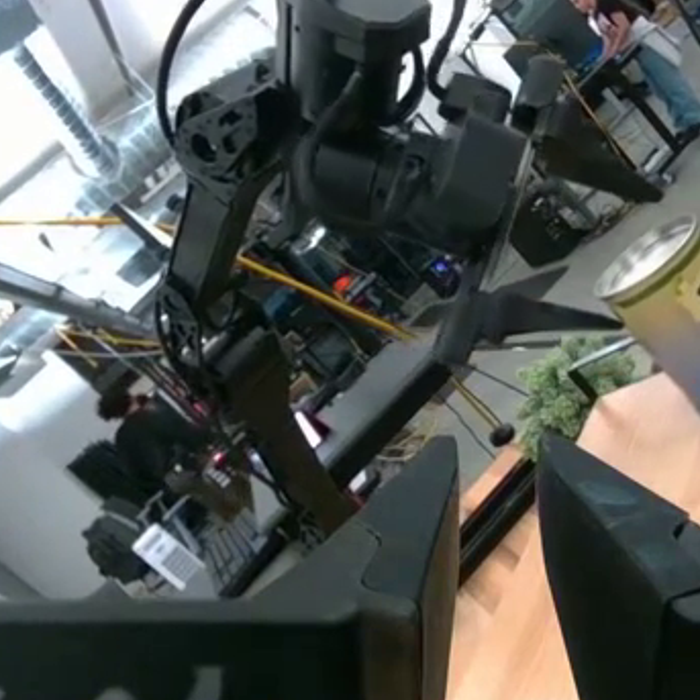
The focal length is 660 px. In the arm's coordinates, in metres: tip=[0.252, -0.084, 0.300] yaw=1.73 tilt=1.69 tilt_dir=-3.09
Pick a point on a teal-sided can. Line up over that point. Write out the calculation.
Teal-sided can: pixel (694, 315)
Where the gripper would land: below the image
Error right in the image ≈ 0.079 m
Error up in the image ≈ 0.224 m
Image right, in the arm's axes = (cos(yaw), sin(yaw)) = (cos(1.73), sin(1.73)) = (-0.159, 0.987)
Image up, in the arm's axes = (-sin(yaw), cos(yaw)) = (-0.987, -0.159)
Move = error right × image right + error up × image up = 0.079 × (-0.159, 0.987) + 0.224 × (-0.987, -0.159) = (-0.234, 0.042) m
Target = tip + move = (0.252, -0.084) + (-0.234, 0.042) = (0.018, -0.042) m
Distance to move = √((-0.234)² + 0.042²) = 0.238 m
Already lined up (within 0.02 m)? 0.238 ≥ 0.02, so no
